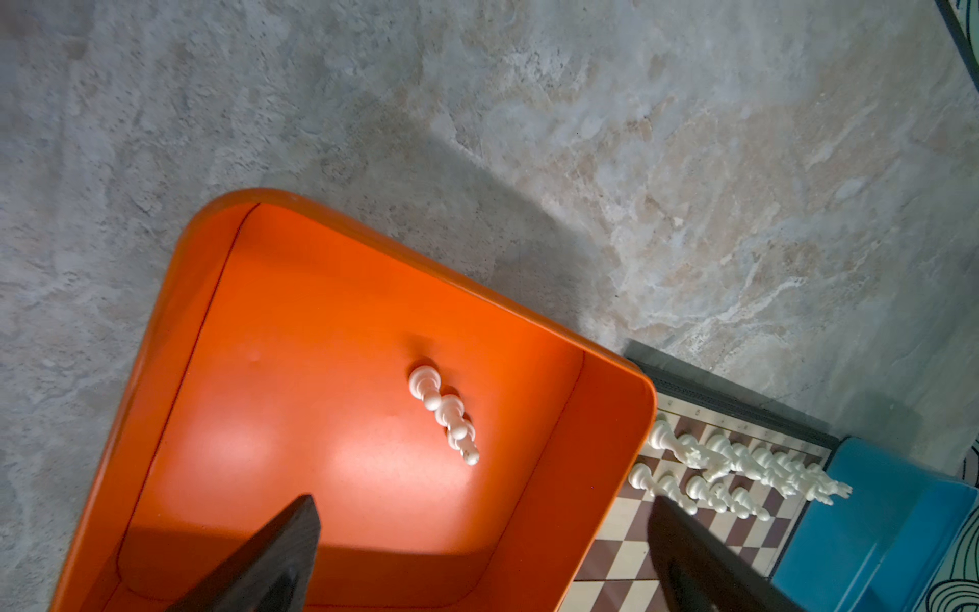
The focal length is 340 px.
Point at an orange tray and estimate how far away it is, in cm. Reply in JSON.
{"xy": [270, 406], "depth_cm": 15.2}
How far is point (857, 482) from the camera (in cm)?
33.8
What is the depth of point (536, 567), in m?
0.188
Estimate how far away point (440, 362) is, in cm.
17.5
